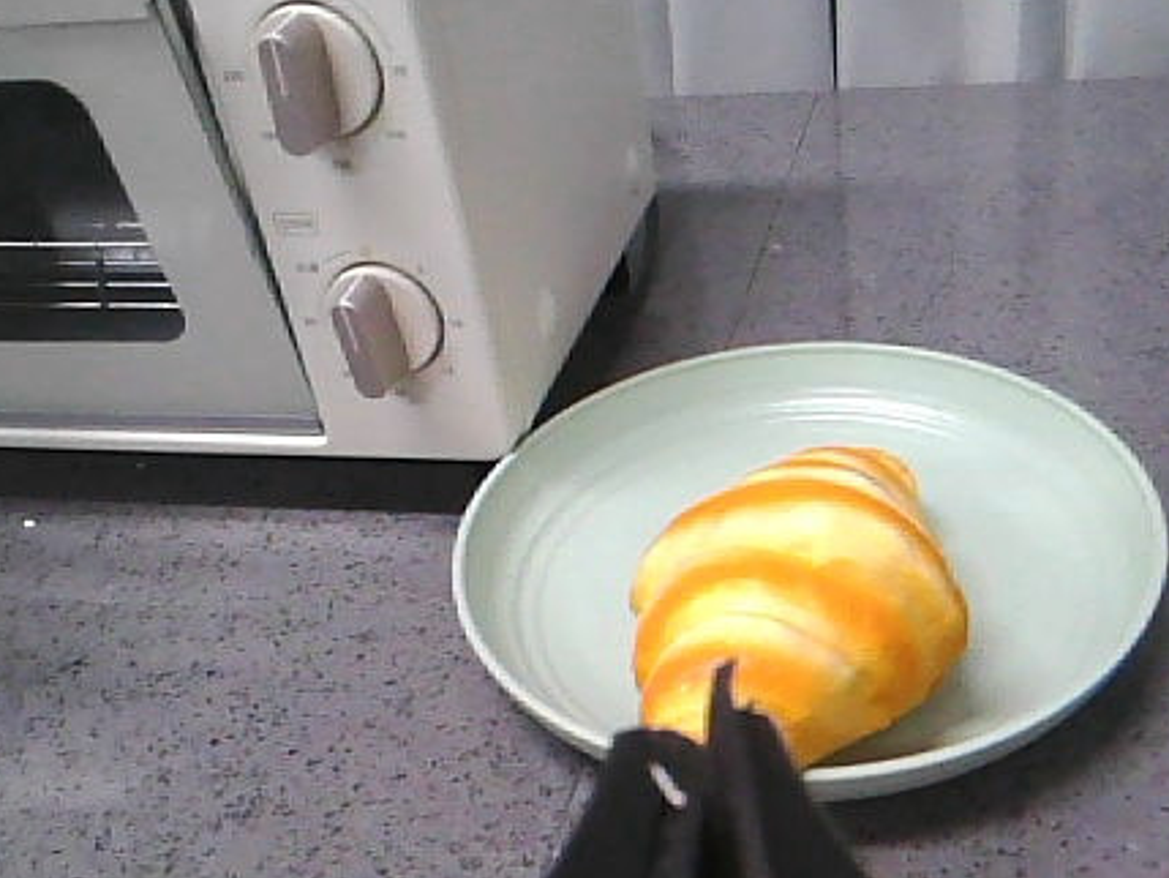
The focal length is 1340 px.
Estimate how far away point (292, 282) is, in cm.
39.2
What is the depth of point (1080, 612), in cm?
35.8
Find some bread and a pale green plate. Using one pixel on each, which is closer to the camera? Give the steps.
Bread: at (805, 573), depth ~ 30.2 cm
Pale green plate: at (1047, 516), depth ~ 39.4 cm
Depths: 30.2 < 39.4
Closer to the camera: bread
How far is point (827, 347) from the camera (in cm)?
45.1
